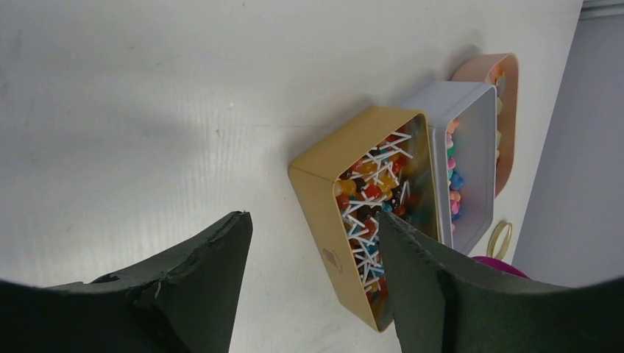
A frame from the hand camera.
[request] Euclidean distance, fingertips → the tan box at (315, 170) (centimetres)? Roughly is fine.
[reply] 8
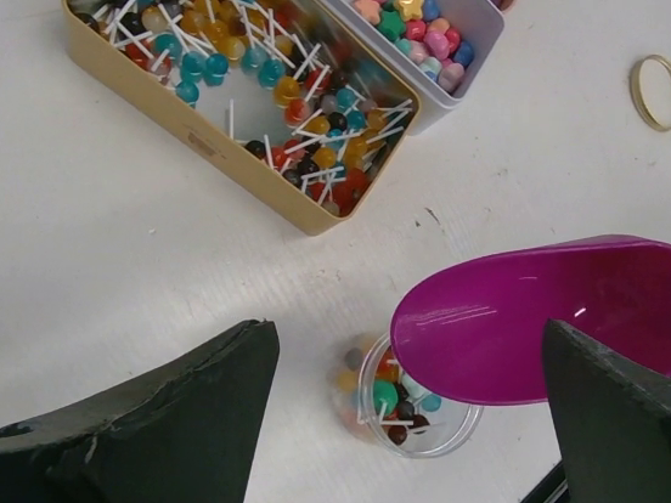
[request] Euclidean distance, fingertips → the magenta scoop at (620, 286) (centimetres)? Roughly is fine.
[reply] 9
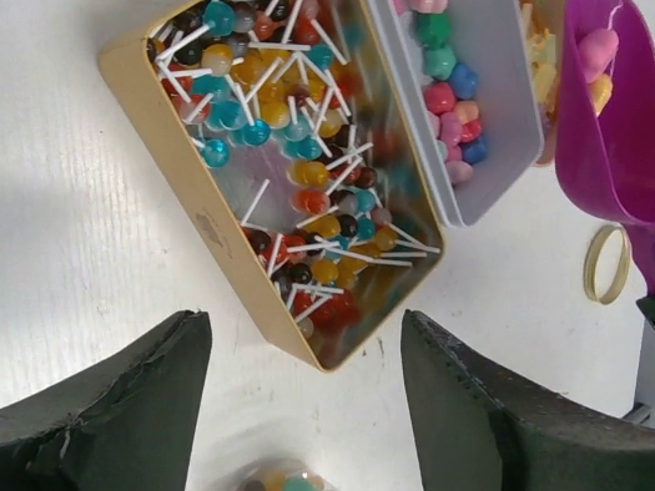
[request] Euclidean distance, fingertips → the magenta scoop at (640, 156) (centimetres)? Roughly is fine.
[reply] 21
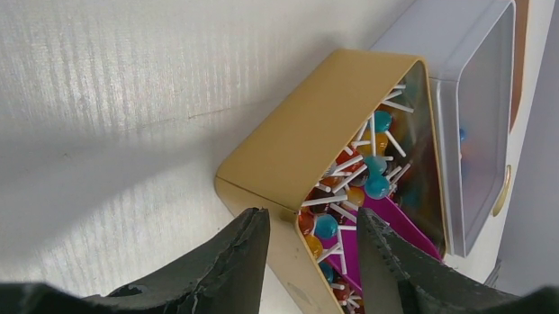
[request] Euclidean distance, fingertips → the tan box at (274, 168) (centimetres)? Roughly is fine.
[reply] 3
